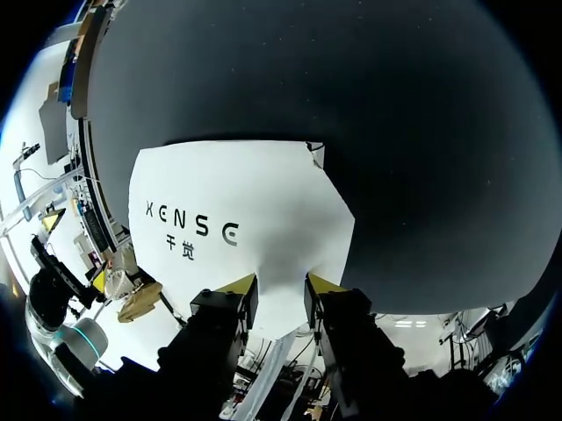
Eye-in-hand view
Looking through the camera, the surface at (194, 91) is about 14.6 cm away.
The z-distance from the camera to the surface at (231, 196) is 11.7 cm.
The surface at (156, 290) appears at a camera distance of 180.9 cm.
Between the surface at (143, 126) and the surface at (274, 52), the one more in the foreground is the surface at (274, 52).
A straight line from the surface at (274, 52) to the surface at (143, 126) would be 22.1 cm long.
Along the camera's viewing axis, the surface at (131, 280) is 155.0 cm out.
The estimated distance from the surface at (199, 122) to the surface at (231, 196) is 10.5 cm.
